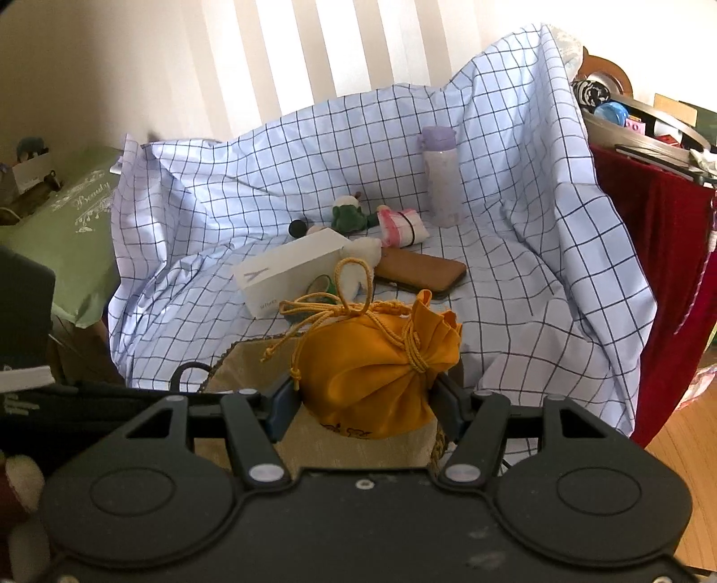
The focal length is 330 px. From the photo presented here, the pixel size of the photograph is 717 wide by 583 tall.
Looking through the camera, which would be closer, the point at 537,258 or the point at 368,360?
the point at 368,360

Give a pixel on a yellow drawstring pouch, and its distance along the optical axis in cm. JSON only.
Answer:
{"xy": [377, 358], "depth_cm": 11.7}

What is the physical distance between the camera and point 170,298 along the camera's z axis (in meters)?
0.535

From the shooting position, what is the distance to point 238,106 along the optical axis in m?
0.628

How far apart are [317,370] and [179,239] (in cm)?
65.2

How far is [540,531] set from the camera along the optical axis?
0.124ft

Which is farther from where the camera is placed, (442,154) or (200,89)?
(200,89)

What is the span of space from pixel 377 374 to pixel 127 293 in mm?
537

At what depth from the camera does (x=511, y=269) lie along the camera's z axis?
1.427 ft

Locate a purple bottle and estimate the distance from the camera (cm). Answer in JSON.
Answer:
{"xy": [440, 174], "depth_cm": 54.9}

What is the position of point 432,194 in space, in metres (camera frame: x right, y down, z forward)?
(0.117, -0.182, 0.580)

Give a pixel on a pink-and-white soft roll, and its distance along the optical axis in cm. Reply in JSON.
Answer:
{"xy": [399, 226], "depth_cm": 52.8}

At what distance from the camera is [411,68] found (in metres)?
0.584

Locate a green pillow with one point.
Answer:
[76, 243]

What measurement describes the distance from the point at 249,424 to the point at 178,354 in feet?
1.446

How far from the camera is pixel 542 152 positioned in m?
0.444

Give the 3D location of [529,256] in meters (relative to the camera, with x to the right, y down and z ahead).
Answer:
(0.222, -0.054, 0.423)

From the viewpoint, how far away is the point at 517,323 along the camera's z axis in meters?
0.365

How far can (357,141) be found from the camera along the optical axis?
24.20 inches

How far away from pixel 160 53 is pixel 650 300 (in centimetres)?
103.7

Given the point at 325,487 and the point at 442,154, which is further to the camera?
the point at 442,154
